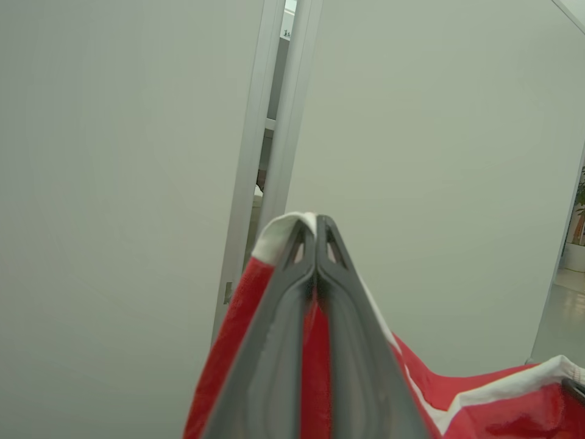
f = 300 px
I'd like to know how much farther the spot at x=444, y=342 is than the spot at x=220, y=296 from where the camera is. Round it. About 10 inches.
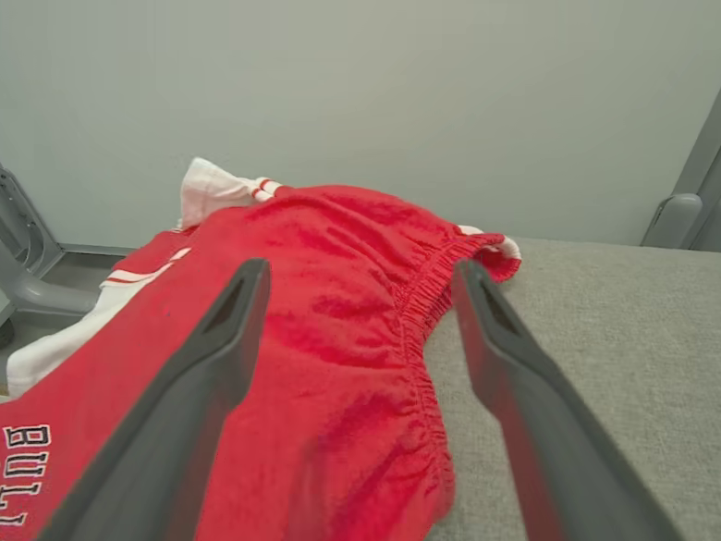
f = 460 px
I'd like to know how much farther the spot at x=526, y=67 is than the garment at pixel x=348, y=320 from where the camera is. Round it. About 11 inches.
